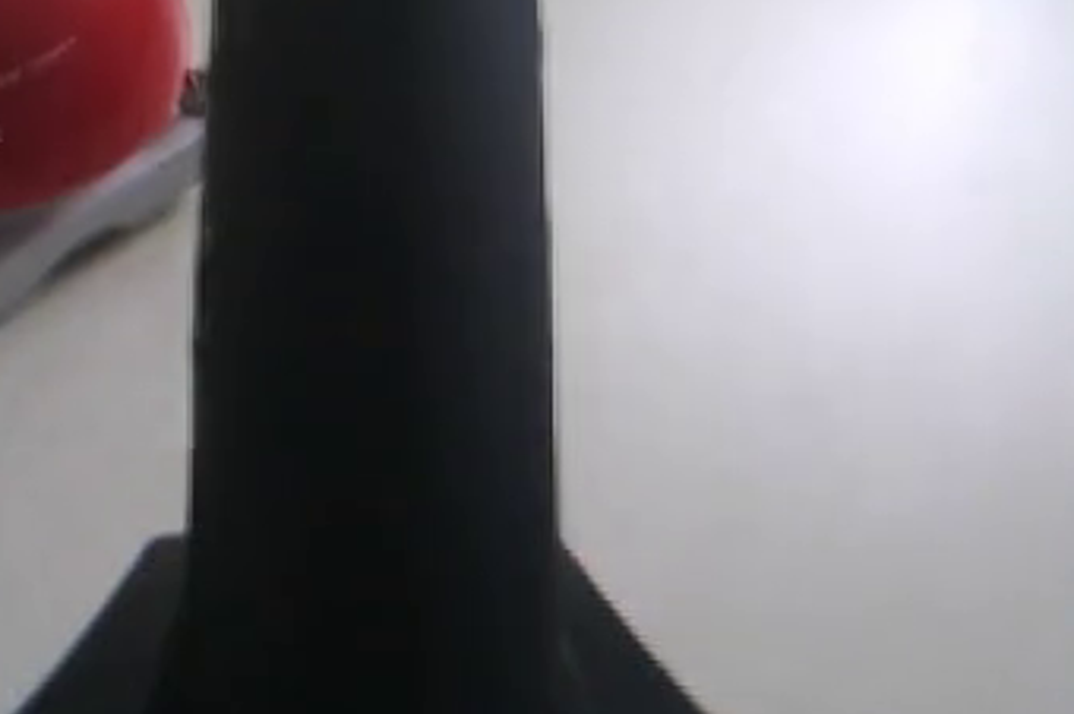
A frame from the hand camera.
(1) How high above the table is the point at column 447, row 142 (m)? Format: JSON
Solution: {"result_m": 0.215}
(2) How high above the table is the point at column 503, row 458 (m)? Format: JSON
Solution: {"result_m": 0.207}
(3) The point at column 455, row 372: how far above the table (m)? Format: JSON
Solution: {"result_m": 0.210}
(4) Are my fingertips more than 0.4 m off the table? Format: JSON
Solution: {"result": false}
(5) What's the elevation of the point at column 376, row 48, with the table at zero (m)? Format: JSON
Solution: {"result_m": 0.217}
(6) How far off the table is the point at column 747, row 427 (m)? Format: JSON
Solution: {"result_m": 0.000}
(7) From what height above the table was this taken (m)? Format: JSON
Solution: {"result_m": 0.273}
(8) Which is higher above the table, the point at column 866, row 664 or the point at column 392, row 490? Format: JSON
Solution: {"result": "point at column 392, row 490"}
